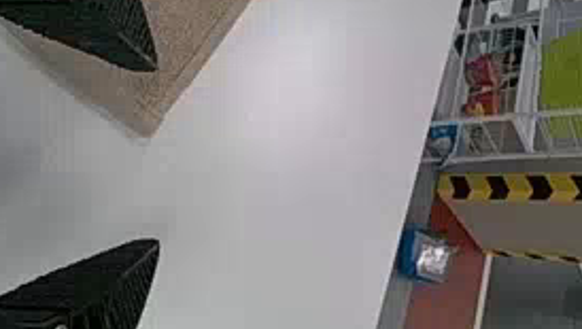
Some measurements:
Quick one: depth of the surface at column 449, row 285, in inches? 100.4 in from the camera.
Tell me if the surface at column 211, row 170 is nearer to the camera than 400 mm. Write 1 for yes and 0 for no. 1
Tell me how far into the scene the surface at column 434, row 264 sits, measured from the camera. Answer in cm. Close to 200.7 cm.
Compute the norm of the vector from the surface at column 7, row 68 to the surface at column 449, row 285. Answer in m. They're about 2.655 m apart.
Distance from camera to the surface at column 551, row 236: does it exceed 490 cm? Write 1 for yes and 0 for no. 0
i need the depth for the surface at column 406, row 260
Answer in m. 1.988 m.
